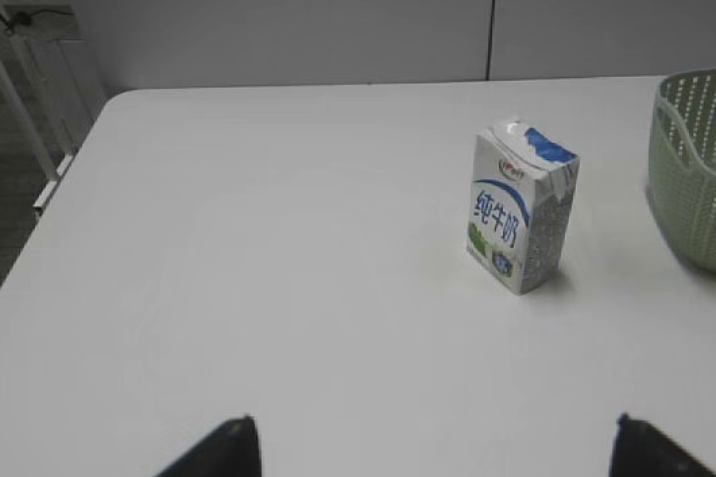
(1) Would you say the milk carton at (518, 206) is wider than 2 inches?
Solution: Yes.
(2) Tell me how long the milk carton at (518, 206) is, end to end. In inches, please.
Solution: 4.6 inches.
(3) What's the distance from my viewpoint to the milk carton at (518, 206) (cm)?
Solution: 44.5 centimetres.
